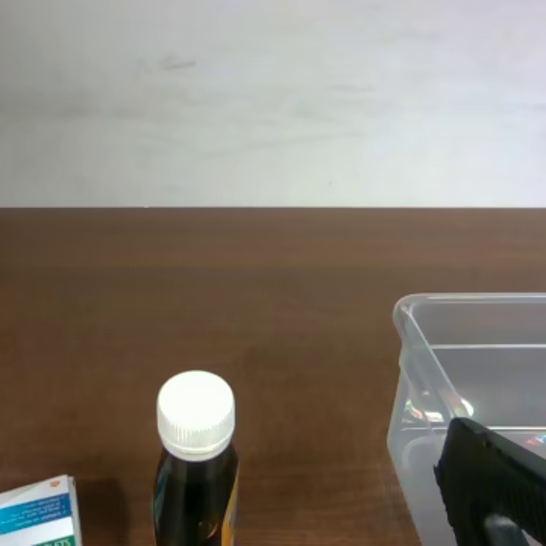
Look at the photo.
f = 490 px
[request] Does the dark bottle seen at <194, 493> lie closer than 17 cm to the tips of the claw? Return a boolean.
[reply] true
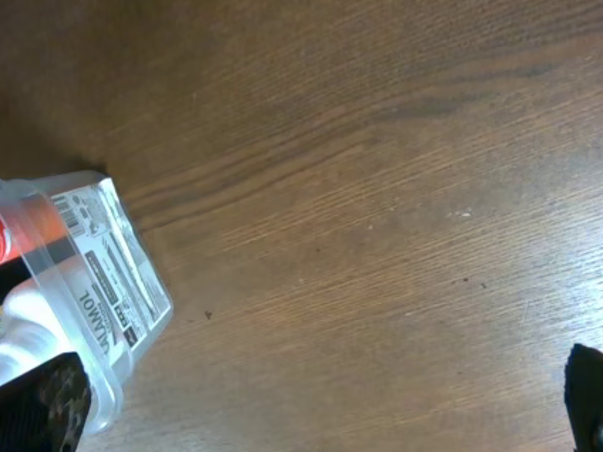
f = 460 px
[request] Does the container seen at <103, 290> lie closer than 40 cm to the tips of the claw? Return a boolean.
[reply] true
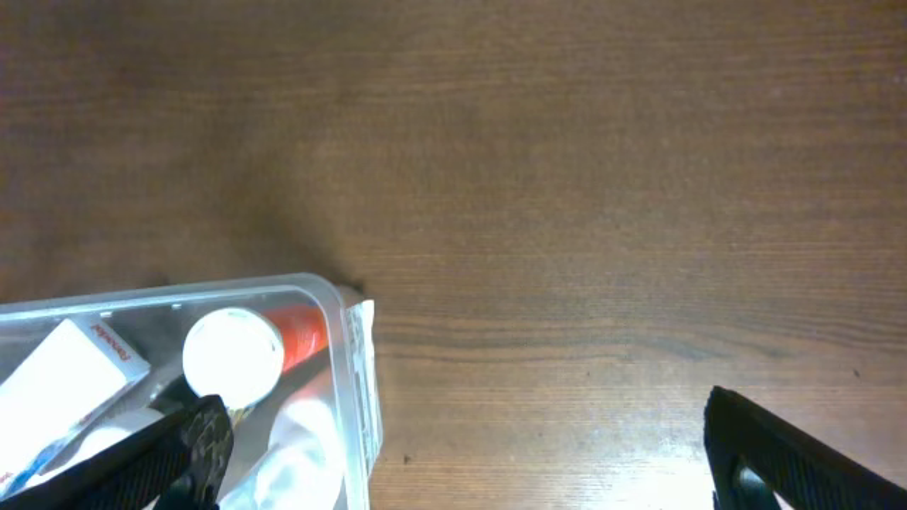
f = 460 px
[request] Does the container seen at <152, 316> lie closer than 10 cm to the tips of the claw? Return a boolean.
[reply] false
